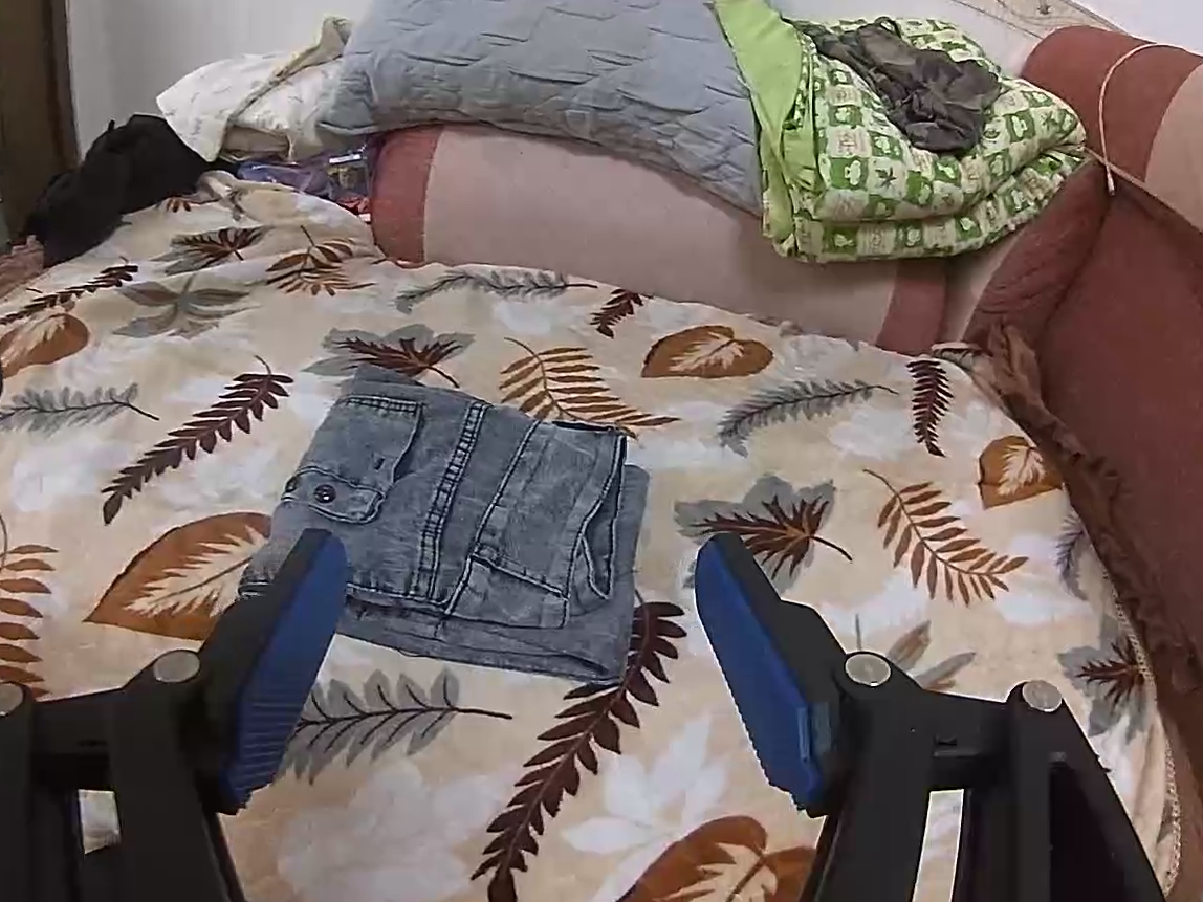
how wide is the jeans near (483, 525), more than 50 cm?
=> no
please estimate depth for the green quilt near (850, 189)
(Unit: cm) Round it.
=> 60 cm
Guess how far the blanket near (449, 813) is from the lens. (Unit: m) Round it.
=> 0.28 m
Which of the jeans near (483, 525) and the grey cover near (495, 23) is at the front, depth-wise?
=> the jeans
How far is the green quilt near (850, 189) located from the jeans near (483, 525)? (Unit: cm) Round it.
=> 52 cm
